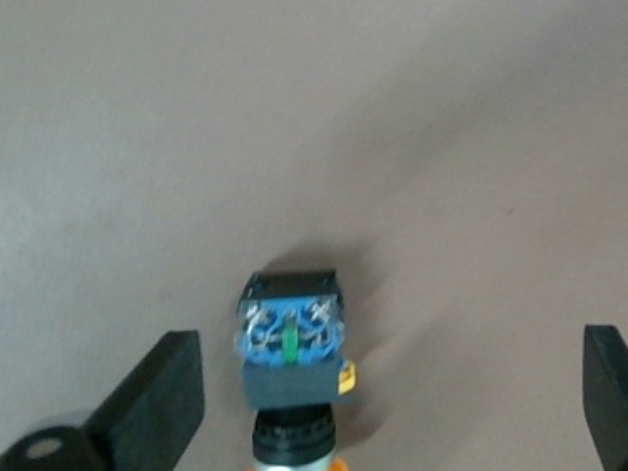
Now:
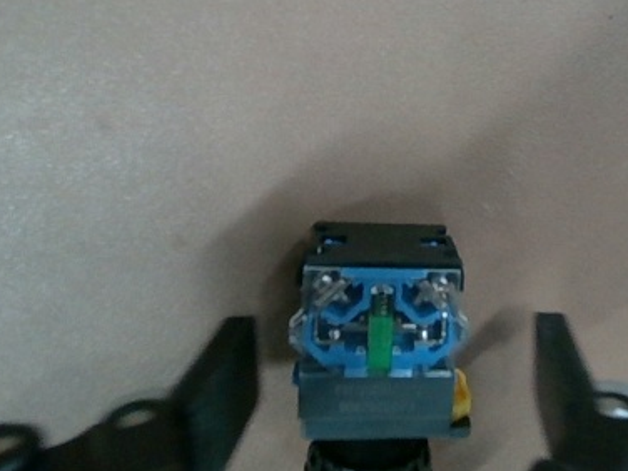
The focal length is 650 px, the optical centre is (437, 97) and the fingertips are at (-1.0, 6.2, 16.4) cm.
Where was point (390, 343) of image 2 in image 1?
[296, 346]
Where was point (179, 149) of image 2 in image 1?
[158, 236]
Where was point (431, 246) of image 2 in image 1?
[323, 282]
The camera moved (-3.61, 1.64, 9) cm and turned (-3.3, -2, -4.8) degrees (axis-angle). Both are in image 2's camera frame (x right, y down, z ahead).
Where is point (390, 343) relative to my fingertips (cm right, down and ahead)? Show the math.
Same point in image 1: (296, 346)
Lens distortion: small
Corrected for the turn = (296, 346) rotated by (3.3, 2, 4.8) degrees = (304, 291)
Disparity in x = 304 - 390 = -86 px
Pixels from centre = 304 - 437 = -133 px
Depth = (focal length * move right - pixels from centre * move ahead) / disparity = (650 * (-3.61) - (-133) * 9) / (-86) = (-2346.5 - (-1197)) / (-86) = -1149.5 / (-86) = 13.4 cm
Right of the camera = (x - centre x) * depth / focal length = (390 - 437) * 13.4 / 650 = -1.0 cm
Down from the camera = (y - centre y) * depth / focal length = (343 - 97) * 13.4 / 650 = 5.1 cm
Offset = (right, down, depth) - fingertips = (-1.0, 5.1, 13.4) - (-1.0, 6.2, 16.4) = (0.0, -1.1, -3.0) cm
If I closed now, would that point be between the fingertips? maybe
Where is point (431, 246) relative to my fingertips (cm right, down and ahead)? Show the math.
Same point in image 1: (323, 282)
Lens distortion: small
Corrected for the turn = (323, 282) rotated by (3.3, 2, 4.8) degrees = (334, 232)
Disparity in x = 334 - 431 = -97 px
Pixels from centre = 334 - 437 = -103 px
Depth = (focal length * move right - pixels from centre * move ahead) / disparity = (650 * (-3.61) - (-103) * 9) / (-97) = (-2346.5 - (-927)) / (-97) = -1419.5 / (-97) = 14.6 cm
Right of the camera = (x - centre x) * depth / focal length = (431 - 437) * 14.6 / 650 = -0.1 cm
Down from the camera = (y - centre y) * depth / focal length = (246 - 97) * 14.6 / 650 = 3.3 cm
Offset = (right, down, depth) - fingertips = (-0.1, 3.3, 14.6) - (-1.0, 6.2, 16.4) = (0.9, -2.9, -1.8) cm
If I closed now, would that point be between the fingertips? no
